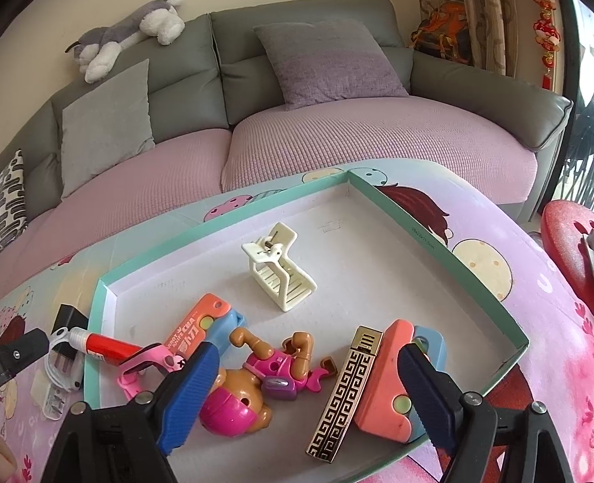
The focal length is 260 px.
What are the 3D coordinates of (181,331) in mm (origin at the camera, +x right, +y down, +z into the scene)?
(-81, 60, 158)

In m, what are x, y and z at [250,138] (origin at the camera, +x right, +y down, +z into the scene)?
(-0.103, -0.231, 0.539)

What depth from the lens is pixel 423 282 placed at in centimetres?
18.0

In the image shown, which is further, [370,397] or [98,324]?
[98,324]

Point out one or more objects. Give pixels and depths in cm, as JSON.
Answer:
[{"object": "toy doll", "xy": [255, 381], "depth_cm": 12.4}, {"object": "coral-and-blue case", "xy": [384, 381], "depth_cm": 11.4}, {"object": "teal-rimmed tray", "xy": [439, 246], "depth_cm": 17.1}, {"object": "gold-patterned bar", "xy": [345, 393], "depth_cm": 11.4}]

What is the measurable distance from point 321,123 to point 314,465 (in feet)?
1.80

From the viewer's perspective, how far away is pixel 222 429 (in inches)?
3.93

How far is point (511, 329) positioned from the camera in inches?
4.45

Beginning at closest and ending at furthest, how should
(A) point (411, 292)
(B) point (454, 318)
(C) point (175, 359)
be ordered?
(C) point (175, 359) < (B) point (454, 318) < (A) point (411, 292)

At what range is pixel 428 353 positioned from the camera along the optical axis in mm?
121

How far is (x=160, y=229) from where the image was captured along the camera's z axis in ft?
1.01

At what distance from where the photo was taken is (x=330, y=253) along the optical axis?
0.22 meters

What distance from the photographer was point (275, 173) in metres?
0.41

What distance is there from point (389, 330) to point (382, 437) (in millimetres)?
62

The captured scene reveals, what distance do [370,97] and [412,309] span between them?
750mm

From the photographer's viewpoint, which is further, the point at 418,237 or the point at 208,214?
the point at 208,214

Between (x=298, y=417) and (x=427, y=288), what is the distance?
12.9 centimetres

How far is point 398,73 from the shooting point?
31.72 inches
